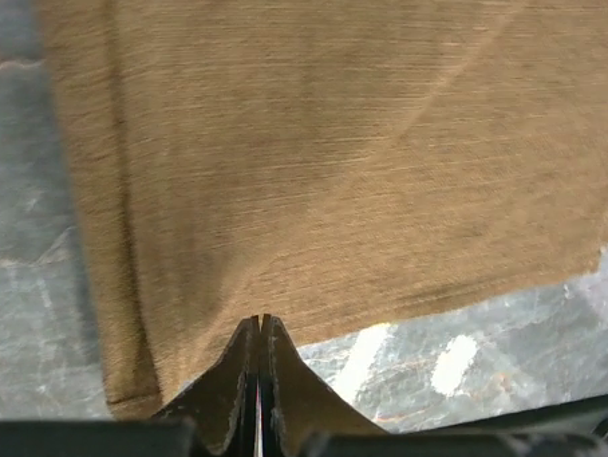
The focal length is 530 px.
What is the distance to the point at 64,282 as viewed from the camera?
0.503 ft

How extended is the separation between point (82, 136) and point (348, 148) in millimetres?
76

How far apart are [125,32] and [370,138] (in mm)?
78

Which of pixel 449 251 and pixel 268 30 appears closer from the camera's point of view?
pixel 268 30

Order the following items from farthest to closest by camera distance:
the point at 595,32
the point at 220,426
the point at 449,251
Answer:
the point at 449,251 → the point at 595,32 → the point at 220,426

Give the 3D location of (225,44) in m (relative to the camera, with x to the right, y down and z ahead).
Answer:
(-0.019, -0.043, 0.126)

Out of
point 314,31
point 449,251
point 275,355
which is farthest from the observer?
point 449,251

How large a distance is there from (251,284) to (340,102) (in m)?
0.06

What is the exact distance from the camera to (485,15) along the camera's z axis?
0.16m

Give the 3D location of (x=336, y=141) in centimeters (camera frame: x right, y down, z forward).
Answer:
(0.9, -2.5, 15.5)

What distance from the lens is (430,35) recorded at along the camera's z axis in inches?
5.93

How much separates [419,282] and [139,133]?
0.451 ft

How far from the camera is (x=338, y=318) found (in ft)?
0.69

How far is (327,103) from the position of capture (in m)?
0.15

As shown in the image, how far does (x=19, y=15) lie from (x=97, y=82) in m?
0.02

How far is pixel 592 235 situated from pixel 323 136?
17.5cm

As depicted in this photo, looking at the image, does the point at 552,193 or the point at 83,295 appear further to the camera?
the point at 552,193

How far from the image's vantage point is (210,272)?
154 millimetres

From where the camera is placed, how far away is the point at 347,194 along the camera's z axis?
0.569ft

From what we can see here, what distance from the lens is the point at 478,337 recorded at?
0.28 meters

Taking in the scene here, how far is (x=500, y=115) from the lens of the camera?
7.50 inches

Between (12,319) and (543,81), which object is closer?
(12,319)

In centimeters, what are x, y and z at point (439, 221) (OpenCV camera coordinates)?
(5.2, -0.2, 20.8)
